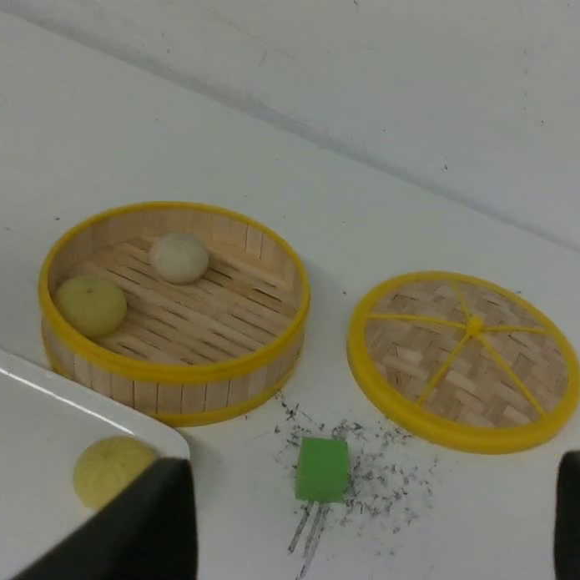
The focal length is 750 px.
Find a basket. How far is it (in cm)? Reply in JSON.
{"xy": [195, 360], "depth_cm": 62.5}
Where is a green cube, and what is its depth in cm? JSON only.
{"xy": [325, 453], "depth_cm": 56.5}
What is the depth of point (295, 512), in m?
0.564
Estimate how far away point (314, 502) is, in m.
0.573
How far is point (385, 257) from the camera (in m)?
0.811
